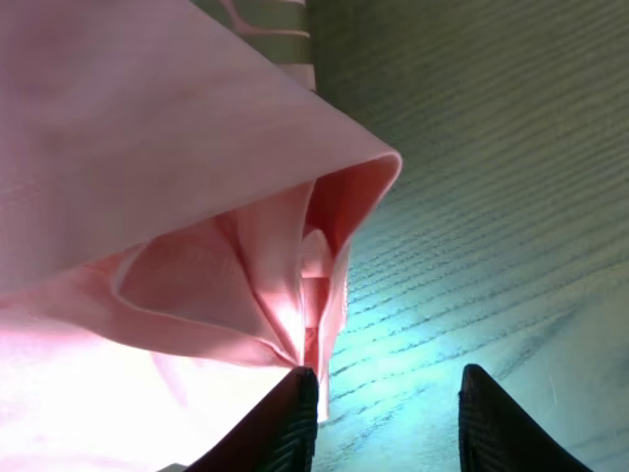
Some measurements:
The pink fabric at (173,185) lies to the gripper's left.
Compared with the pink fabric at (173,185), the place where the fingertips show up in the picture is lower.
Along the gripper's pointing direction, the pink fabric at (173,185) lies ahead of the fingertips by 1.4 inches.
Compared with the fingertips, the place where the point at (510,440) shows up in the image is lower.
